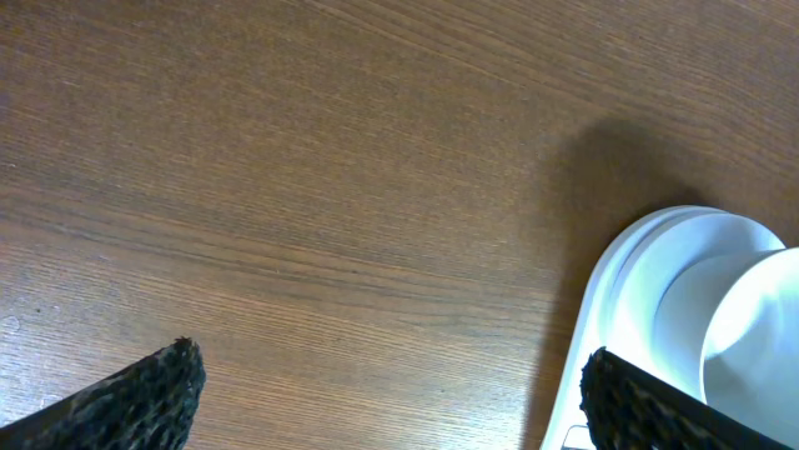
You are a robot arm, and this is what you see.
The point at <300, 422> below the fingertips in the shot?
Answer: Yes
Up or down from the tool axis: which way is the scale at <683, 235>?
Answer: Down
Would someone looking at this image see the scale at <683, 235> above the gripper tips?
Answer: Yes
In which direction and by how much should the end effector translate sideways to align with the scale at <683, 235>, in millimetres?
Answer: Right by 178 millimetres
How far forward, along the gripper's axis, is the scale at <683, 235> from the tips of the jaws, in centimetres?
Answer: Approximately 15.4 centimetres
